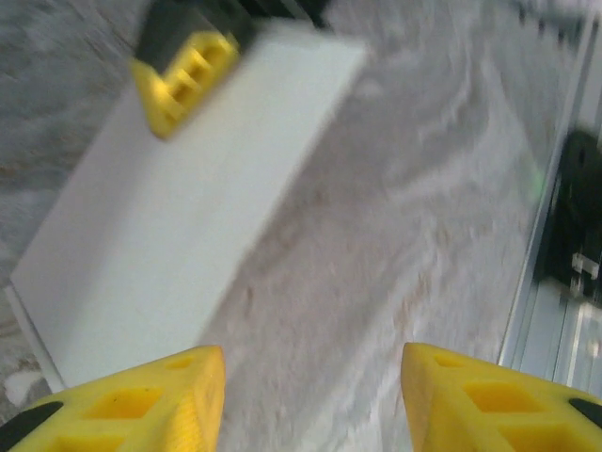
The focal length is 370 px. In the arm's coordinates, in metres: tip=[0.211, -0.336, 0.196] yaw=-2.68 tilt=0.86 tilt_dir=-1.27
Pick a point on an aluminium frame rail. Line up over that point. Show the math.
Aluminium frame rail: at (543, 325)
Spot straight below the gripper: (263, 376)
Error right in the picture ≈ 0.238 m
Error up in the picture ≈ 0.040 m
Picture right, in the arm's axes = (cos(yaw), sin(yaw)) = (cos(-2.68), sin(-2.68)) = (-0.895, -0.445)
Picture up, in the arm's axes = (-sin(yaw), cos(yaw)) = (0.445, -0.895)
Move = error right * picture right + error up * picture up = 0.238 * (-0.895, -0.445) + 0.040 * (0.445, -0.895) = (-0.195, -0.142) m
Goal = tip + move = (0.211, -0.336) + (-0.195, -0.142) = (0.016, -0.478) m
Distance to move = sqrt((-0.195)^2 + (-0.142)^2) = 0.241 m
Lined up before the move (within 0.02 m)? 0.241 >= 0.02, so no
